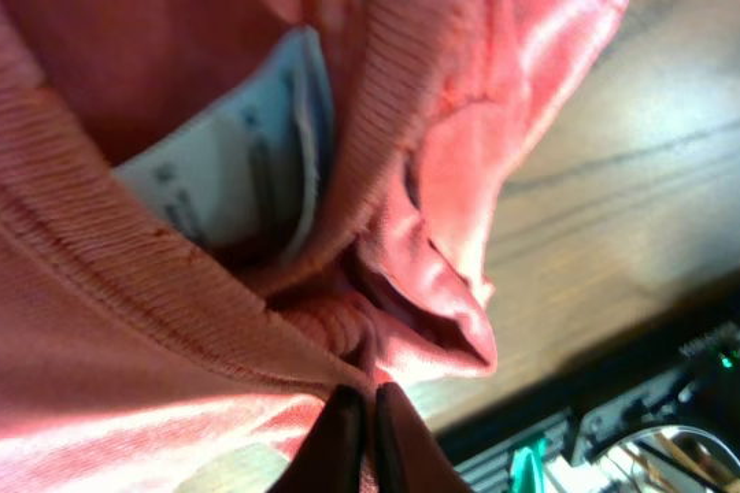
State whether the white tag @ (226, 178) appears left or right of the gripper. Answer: Left
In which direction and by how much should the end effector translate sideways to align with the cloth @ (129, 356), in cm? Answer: Left: 5.8 cm
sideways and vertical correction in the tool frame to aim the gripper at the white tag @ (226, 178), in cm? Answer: Left: 3.7 cm / up: 3.7 cm
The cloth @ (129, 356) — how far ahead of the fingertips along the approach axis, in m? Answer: 0.015 m
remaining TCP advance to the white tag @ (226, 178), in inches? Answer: 1.7 in
